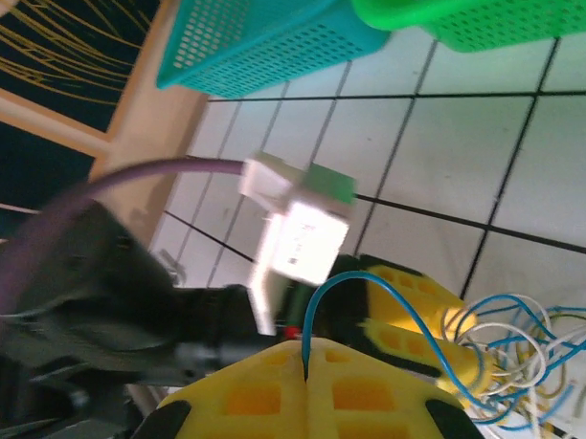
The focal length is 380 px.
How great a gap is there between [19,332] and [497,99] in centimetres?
32.1

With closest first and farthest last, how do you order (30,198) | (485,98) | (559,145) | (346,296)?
(346,296), (559,145), (485,98), (30,198)

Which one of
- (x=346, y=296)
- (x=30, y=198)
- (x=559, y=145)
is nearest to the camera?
(x=346, y=296)

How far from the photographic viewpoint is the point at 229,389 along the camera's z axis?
69 mm

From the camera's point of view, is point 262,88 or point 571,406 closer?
point 571,406

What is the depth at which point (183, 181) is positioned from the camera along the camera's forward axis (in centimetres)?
62.0

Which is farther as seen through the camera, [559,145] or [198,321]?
[559,145]

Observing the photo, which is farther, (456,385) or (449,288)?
(449,288)

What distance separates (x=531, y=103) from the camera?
26.1cm

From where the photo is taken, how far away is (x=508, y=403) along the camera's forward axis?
0.710ft

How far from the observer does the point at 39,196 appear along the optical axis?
1.935 feet

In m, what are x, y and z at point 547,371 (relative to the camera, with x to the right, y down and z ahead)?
(0.144, 0.086, 0.210)

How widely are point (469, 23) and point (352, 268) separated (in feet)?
0.61

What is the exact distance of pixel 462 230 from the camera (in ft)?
0.89

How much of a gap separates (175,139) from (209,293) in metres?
0.55

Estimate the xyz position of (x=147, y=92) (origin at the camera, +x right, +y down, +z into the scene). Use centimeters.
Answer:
(-25.0, -21.9, 65.1)

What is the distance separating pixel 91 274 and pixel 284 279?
8.2 cm

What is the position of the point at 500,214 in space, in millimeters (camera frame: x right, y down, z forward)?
(141, -3, 255)

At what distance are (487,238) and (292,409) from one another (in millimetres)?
237

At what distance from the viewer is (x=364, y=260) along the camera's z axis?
218 mm

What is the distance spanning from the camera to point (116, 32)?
60.3 centimetres

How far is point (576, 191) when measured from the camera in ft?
0.74

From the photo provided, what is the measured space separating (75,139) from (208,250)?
1.004 feet
